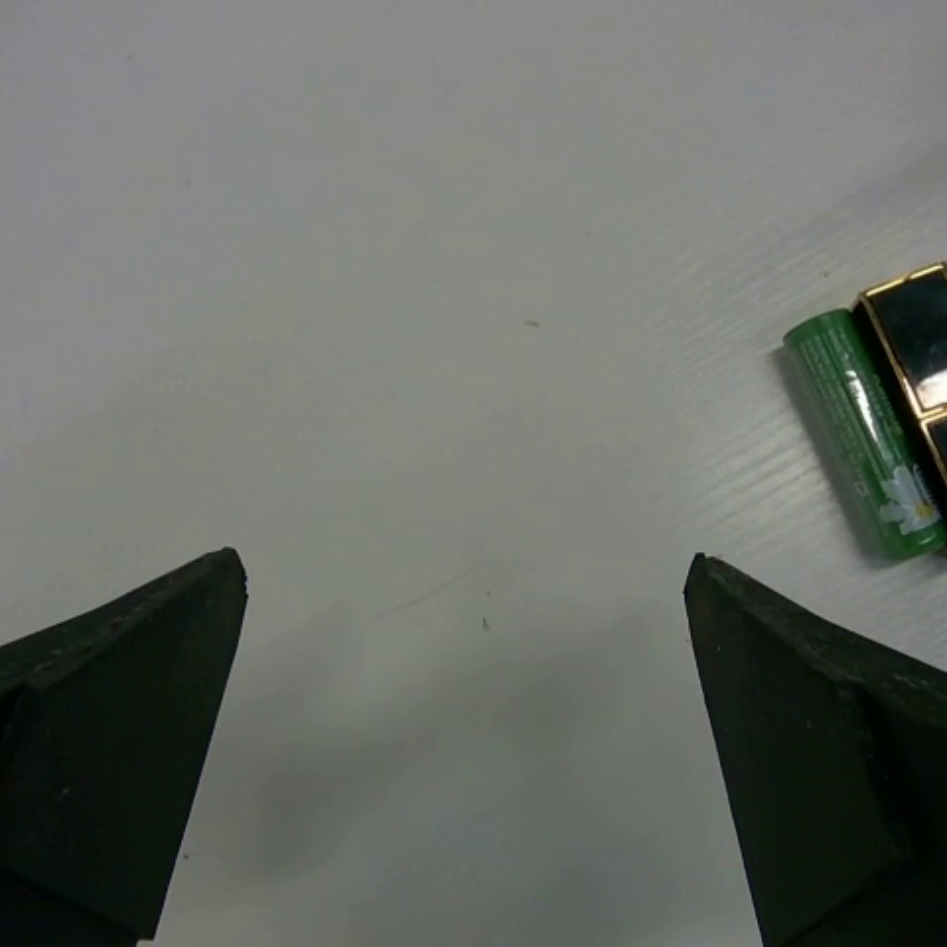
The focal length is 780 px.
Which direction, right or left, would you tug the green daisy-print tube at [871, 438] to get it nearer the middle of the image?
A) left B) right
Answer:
A)
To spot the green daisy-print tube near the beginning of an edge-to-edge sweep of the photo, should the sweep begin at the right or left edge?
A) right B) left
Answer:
A)
